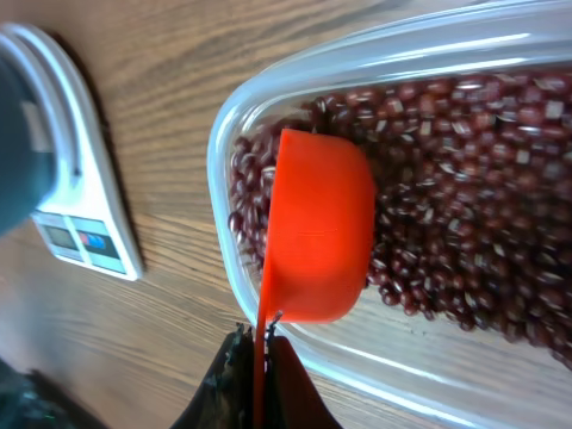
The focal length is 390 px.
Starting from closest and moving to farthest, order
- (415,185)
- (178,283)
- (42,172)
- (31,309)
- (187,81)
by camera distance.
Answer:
1. (415,185)
2. (187,81)
3. (42,172)
4. (178,283)
5. (31,309)

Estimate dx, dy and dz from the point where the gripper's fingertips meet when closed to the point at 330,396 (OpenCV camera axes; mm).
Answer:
(35, 89, 168)

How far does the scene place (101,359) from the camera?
481mm

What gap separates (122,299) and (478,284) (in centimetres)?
35.1

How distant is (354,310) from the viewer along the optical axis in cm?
22.6

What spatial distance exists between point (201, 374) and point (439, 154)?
302 millimetres

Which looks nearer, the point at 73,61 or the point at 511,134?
the point at 511,134

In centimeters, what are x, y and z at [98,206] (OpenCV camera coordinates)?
(-15.5, -0.6, 31.0)

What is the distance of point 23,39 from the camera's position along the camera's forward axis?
0.912 ft

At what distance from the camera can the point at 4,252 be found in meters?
0.561

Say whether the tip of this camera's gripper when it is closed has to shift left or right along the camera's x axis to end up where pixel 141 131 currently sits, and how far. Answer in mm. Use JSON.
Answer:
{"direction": "left", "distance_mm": 103}

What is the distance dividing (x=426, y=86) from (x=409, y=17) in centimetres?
4.8

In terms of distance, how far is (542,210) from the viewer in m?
0.128

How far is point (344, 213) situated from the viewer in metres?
0.107

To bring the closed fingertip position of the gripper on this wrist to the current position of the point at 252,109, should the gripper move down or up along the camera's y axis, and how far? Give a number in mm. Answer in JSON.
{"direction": "up", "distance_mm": 70}

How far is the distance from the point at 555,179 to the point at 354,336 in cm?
14.5

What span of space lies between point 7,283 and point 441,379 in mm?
670

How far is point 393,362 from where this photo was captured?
224mm

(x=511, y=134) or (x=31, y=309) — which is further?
(x=31, y=309)

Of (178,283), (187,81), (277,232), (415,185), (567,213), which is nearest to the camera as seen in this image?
(277,232)

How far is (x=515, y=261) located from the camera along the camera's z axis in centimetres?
13.5

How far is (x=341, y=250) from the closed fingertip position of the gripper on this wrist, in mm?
34

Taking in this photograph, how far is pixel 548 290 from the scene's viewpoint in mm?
128

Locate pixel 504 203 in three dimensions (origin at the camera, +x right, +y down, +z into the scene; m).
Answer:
(0.073, -0.004, 0.133)

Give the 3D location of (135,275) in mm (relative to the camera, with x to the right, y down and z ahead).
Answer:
(-132, 54, 332)
